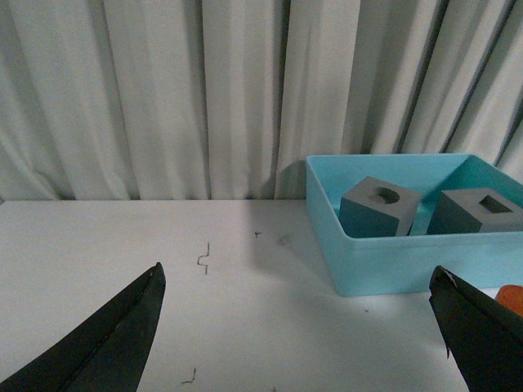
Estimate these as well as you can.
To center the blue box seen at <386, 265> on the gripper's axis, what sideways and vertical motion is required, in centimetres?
14.2 right / 19.4 down
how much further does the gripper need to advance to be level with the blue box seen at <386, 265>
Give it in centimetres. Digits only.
22.4
